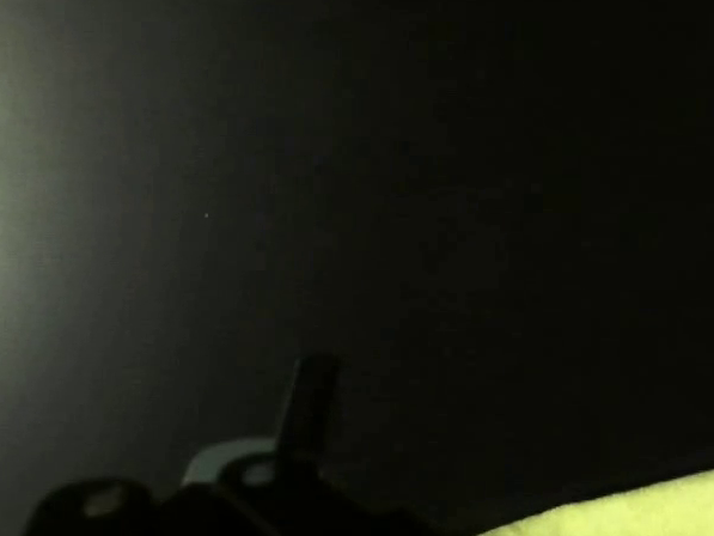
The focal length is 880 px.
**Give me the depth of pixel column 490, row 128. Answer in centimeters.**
The depth is 55.3 centimeters.

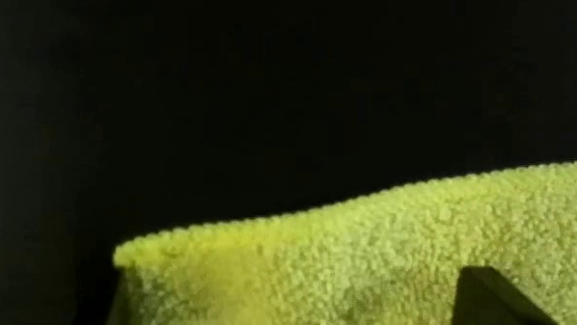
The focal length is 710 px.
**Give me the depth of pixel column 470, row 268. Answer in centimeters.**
The depth is 16.7 centimeters.

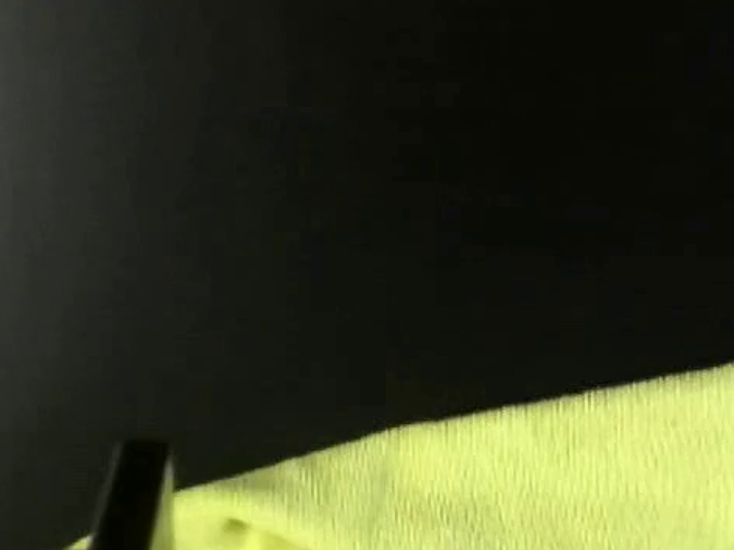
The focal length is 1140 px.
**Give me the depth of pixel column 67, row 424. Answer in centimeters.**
The depth is 42.3 centimeters.

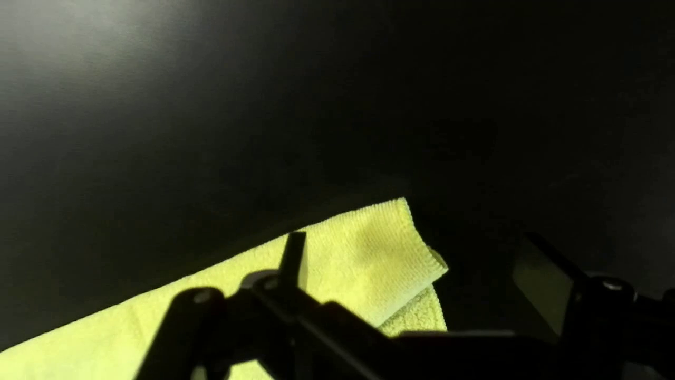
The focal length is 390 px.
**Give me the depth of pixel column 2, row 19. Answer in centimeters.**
The depth is 19.7 centimeters.

